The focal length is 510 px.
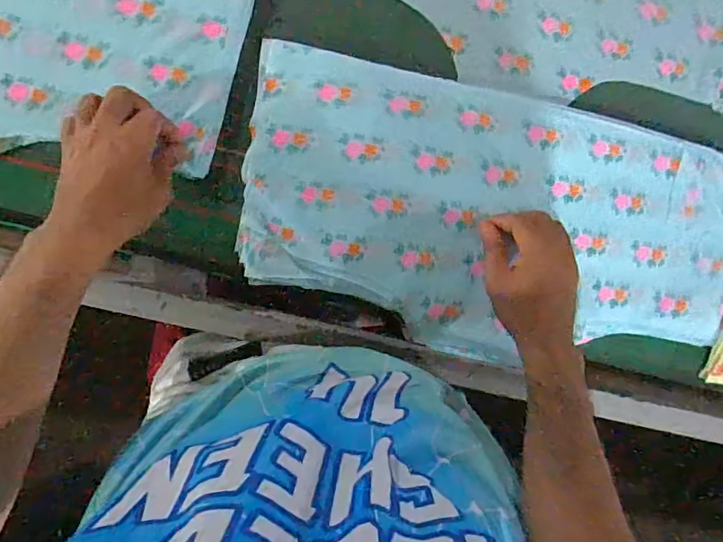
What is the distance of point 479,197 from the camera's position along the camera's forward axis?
528 mm

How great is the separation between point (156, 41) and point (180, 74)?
0.04 metres

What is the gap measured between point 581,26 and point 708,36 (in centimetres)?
15.7

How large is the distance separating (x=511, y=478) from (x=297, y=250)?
0.30m

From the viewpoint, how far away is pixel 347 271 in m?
0.52

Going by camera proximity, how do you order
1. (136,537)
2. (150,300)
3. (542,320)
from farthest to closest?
(150,300), (542,320), (136,537)

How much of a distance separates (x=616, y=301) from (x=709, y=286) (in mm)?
116

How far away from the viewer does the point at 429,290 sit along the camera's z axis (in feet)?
1.73

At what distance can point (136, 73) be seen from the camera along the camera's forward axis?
492mm

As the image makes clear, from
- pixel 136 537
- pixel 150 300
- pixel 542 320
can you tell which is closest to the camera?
pixel 136 537

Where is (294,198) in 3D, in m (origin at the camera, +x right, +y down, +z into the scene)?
(-0.064, -0.070, 0.501)

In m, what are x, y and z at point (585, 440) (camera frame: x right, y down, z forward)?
(0.203, 0.153, 0.450)

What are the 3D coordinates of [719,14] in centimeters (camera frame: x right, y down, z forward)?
(41.5, -29.6, 57.2)

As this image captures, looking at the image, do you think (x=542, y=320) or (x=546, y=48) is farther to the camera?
(x=546, y=48)

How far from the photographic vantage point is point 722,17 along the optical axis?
0.57 meters

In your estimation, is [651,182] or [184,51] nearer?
[184,51]

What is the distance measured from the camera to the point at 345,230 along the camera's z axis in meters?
0.51

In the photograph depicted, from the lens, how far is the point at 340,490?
0.30 m

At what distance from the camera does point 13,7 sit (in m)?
0.47

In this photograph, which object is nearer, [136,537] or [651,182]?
[136,537]

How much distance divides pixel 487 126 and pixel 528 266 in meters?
0.16

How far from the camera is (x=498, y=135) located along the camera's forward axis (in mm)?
527

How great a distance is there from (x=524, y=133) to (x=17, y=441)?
0.52m
